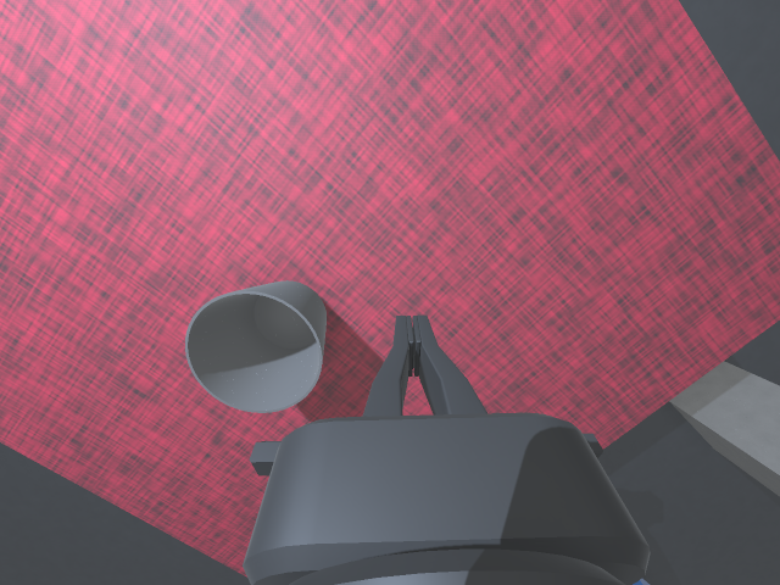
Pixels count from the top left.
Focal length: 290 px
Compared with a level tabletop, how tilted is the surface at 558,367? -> 0°
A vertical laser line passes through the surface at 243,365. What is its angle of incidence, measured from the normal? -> 81°
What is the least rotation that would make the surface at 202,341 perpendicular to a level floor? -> 8°
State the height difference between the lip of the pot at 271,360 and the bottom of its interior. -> 4 inches
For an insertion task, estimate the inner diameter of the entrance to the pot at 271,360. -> 5 inches
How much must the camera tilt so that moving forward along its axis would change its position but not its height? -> 74°
